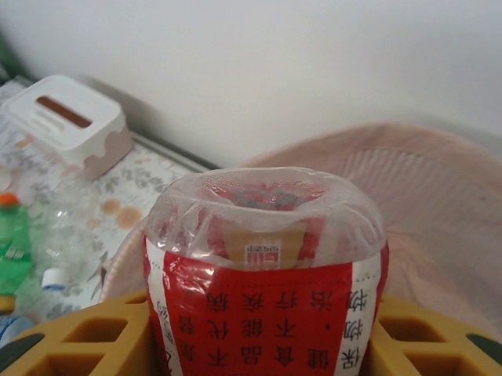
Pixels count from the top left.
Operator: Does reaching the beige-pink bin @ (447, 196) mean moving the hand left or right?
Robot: right
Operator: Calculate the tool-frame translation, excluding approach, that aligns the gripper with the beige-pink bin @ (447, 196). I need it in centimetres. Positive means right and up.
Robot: (13.3, -2.6)
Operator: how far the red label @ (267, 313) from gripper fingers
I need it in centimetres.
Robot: 3.9
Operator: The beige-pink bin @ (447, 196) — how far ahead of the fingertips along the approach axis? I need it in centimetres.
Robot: 11.6
